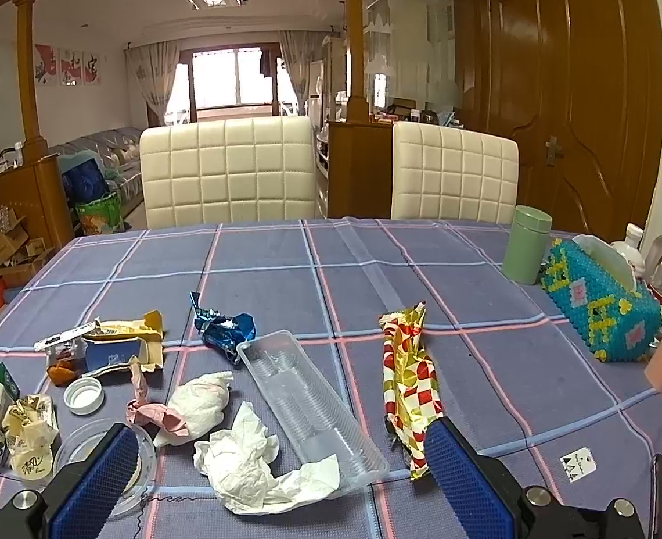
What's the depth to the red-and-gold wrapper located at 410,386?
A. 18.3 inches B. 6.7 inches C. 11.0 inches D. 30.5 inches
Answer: C.
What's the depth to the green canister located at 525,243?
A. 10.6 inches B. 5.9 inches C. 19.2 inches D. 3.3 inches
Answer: C.
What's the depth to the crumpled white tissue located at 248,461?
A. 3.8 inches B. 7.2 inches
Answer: B.
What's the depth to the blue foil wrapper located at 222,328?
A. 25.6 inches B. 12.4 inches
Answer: B.
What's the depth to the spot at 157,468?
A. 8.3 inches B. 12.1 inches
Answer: A.
